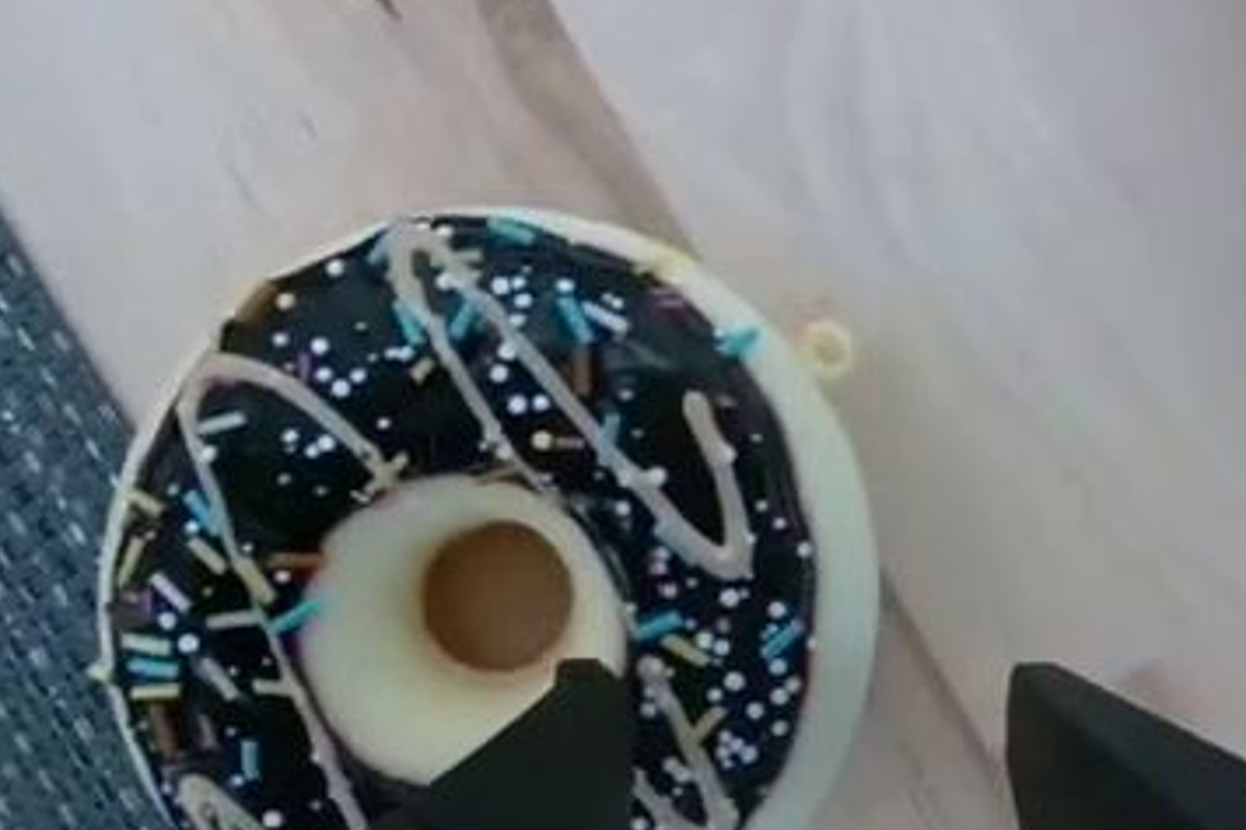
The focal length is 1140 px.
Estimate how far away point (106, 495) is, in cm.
14.2
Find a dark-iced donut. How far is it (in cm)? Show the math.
Position in the image: (481, 590)
Endpoints: (113, 517), (873, 617)
Size in pixels = √((873 - 113)² + (617 - 517)²) = 767 px
Actual size ≈ 7.8 cm
Depth = focal length × actual size / size in pixels = 1140 × 7.8 / 767 = 11.6 cm
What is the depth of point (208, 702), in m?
0.113
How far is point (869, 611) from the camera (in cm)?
11.9
